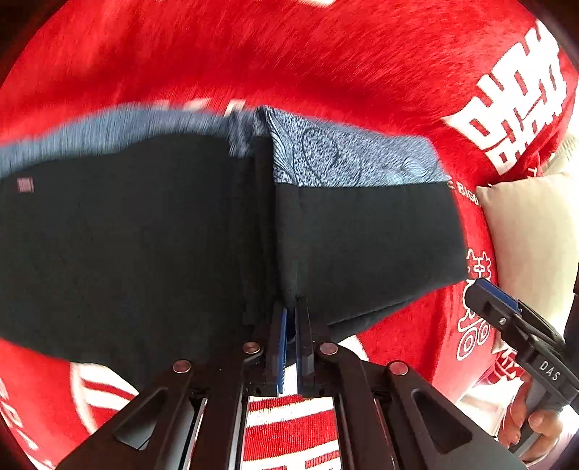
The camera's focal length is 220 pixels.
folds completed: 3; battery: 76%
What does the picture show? A black gripper is handling a dark garment with a patterned grey-blue band on a red and white fabric.
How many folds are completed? 3 folds
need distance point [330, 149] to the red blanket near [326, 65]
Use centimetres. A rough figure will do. 11 cm
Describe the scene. A dark garment with a grey-blue patterned band lies partly folded on a red fabric with white designs. Black gripper fingers reach in from the bottom and pinch the garment near its middle. At the right are a cream cushion-like object, part of a hand and a black device.
